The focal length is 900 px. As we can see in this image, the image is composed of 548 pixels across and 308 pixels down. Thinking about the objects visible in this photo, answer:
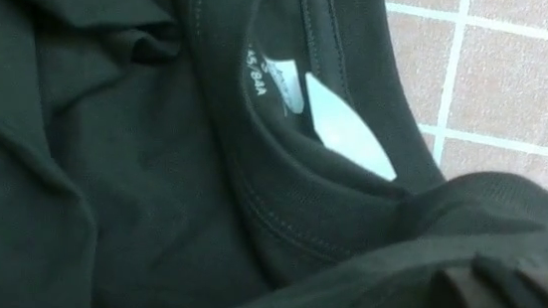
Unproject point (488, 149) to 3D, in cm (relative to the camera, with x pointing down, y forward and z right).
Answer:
(-0.2, 31.1, 7.1)

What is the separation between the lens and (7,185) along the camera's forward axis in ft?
0.914

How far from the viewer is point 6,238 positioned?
0.915ft

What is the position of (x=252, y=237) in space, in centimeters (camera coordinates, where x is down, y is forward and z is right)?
(2.6, 28.4, -0.7)

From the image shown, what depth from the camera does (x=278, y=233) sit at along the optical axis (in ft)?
0.923

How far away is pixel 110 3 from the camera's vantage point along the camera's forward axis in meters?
0.282

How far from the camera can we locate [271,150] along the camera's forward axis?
27.8cm

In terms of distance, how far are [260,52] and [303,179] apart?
4.2cm

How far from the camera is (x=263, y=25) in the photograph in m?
0.285

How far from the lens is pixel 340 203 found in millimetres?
278

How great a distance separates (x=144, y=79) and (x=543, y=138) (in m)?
0.133

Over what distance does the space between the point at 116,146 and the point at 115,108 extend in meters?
0.012

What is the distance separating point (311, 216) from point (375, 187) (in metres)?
0.021

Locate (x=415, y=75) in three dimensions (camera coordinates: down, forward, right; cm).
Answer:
(-2.7, 31.3, 4.7)

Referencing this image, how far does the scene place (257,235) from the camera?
283 millimetres

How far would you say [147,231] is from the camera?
285 millimetres

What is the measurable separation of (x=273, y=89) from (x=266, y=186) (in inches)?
1.19

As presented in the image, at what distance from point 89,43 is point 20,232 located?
0.064 metres
